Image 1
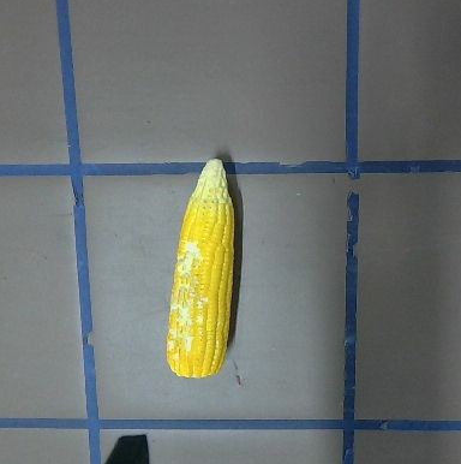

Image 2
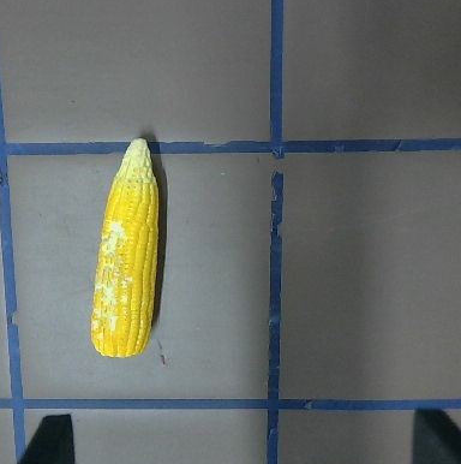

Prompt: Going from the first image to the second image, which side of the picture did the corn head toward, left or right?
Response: left

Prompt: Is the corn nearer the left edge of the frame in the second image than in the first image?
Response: yes

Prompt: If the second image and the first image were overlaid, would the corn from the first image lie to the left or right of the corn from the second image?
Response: right

